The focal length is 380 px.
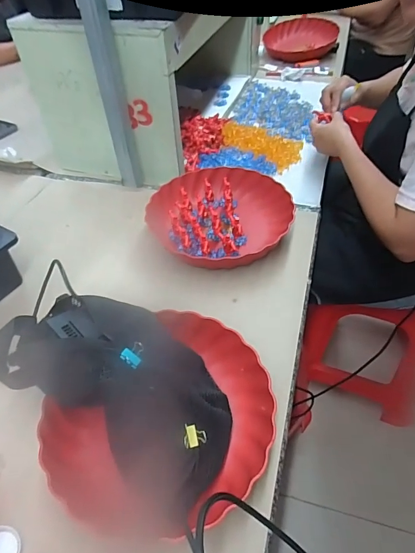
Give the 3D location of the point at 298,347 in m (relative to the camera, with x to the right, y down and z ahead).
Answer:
(0.121, 0.094, 0.499)

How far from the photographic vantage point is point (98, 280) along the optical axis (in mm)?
579

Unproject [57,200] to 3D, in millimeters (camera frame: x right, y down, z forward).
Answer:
(-303, -153, 756)

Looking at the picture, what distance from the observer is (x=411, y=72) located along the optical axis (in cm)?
66.5

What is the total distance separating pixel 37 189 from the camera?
2.565 feet

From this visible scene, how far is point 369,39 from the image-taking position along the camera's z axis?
1574 millimetres

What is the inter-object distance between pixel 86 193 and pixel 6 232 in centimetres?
24.8

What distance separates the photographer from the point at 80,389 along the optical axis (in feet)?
1.30

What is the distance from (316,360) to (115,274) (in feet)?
2.24

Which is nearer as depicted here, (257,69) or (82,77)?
(82,77)

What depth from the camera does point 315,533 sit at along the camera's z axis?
1127mm

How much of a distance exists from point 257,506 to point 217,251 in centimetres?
36.7

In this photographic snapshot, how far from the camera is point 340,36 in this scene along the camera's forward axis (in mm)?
1276

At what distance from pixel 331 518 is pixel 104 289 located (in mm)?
1045

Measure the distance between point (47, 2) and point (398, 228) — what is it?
0.68m

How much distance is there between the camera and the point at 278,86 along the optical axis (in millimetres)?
1059

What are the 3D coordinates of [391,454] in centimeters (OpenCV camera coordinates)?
(53.3, 51.8, 108.8)

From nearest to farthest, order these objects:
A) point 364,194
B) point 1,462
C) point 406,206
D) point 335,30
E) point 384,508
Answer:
point 1,462 < point 406,206 < point 364,194 < point 384,508 < point 335,30

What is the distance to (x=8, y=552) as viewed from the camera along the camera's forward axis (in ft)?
1.16

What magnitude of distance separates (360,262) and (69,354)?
2.051 feet

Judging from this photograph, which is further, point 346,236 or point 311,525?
point 311,525

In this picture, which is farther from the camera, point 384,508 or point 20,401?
point 384,508

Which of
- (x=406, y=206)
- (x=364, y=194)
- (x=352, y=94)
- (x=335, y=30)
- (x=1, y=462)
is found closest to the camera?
(x=1, y=462)
